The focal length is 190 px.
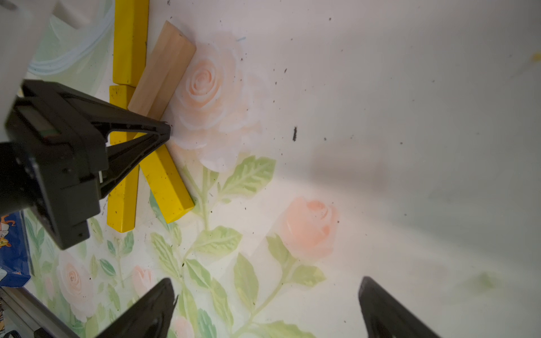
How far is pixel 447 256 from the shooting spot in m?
0.119

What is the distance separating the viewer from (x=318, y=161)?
0.144m

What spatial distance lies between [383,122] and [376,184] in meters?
0.039

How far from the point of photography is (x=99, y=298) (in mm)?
287

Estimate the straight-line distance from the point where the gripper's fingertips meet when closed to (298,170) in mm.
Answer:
82

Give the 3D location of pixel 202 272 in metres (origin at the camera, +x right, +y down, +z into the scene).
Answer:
(-0.067, 0.095, 0.201)

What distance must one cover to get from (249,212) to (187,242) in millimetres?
85

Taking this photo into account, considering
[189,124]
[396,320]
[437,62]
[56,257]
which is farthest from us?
[56,257]

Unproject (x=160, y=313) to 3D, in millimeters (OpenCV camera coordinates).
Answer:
(-45, 55, 81)

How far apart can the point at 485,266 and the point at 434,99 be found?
9.7 centimetres

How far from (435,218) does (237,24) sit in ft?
0.657

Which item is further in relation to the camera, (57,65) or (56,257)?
(56,257)

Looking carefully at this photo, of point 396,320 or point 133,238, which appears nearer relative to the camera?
point 396,320

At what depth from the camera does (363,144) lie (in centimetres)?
13.1

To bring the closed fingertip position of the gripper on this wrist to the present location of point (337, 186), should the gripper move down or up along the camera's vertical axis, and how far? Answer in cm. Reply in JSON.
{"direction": "up", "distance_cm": 4.3}

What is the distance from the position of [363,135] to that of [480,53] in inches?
2.70

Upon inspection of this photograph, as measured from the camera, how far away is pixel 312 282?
0.507 ft

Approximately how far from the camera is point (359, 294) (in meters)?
0.094

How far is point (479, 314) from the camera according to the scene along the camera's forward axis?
0.115 m

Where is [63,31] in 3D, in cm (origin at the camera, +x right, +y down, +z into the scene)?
(-28.3, -19.0, 26.5)

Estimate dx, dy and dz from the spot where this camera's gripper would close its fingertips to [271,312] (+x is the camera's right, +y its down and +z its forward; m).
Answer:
(0.005, 0.065, 0.077)

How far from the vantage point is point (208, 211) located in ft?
0.624

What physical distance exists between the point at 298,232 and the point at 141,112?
0.640ft

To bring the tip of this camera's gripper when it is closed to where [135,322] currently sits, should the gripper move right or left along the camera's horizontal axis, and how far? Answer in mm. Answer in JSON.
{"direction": "left", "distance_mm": 47}

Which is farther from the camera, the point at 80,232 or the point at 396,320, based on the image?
the point at 80,232

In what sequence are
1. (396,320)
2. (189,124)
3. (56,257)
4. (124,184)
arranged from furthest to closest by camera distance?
1. (56,257)
2. (124,184)
3. (189,124)
4. (396,320)

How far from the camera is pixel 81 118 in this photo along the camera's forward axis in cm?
11.5
